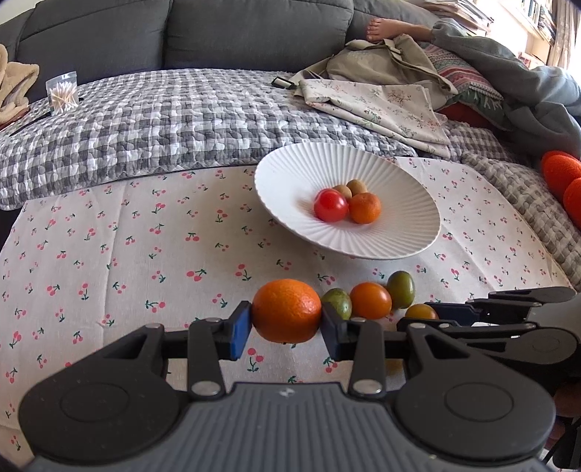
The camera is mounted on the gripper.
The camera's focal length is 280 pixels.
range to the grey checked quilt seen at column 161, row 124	13 in
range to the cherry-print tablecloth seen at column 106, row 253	9 in
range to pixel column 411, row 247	10 in
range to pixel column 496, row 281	11 in
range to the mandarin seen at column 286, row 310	5 in
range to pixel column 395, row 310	9 in
